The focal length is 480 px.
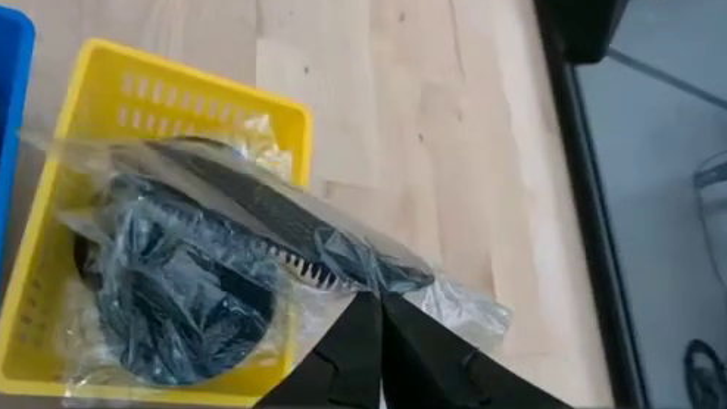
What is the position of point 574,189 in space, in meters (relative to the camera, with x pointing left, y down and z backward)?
(-0.192, -0.013, -0.451)

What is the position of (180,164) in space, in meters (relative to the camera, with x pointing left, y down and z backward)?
(0.070, -0.015, -0.177)

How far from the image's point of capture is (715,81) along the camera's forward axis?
3.08 m

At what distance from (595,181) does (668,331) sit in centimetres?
189.4

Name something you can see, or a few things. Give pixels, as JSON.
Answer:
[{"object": "clear plastic wrap", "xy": [446, 303]}]

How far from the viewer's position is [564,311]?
39.0cm

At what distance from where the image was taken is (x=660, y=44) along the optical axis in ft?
9.41

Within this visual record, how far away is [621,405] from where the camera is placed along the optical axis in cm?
37.9

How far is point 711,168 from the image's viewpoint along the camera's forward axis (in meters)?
2.53

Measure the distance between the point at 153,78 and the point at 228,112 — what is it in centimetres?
3.9

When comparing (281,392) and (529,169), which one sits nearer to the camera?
(281,392)

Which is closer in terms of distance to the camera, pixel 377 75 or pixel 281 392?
pixel 281 392

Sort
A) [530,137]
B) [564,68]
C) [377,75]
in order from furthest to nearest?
[564,68]
[530,137]
[377,75]

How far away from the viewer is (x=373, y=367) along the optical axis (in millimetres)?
69

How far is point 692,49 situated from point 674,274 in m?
1.68

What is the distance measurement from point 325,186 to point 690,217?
8.490 ft

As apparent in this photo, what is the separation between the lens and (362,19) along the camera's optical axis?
0.39 metres

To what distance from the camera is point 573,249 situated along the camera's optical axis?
0.42 meters
